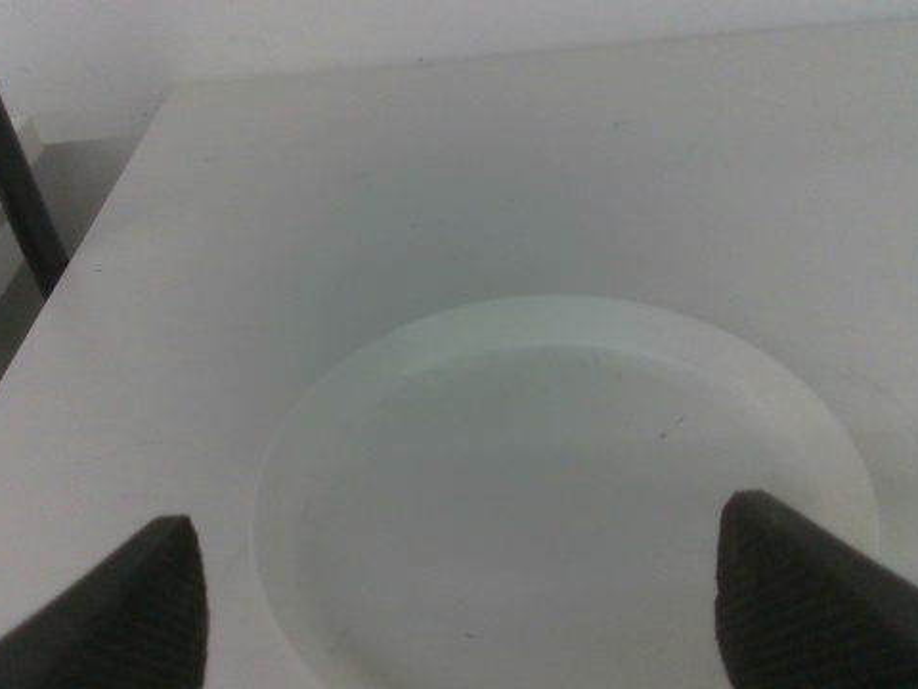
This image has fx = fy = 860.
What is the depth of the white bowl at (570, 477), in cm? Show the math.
Real size ≈ 18.7 cm
Opposite edges: (257, 492), (873, 492)
Size in the image = 873 - 257 = 616 px
Depth = focal length × real size / size in the image = 860 × 18.7 / 616 = 26.1 cm
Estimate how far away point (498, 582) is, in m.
0.257
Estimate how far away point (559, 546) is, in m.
0.265
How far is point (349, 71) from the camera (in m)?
0.623
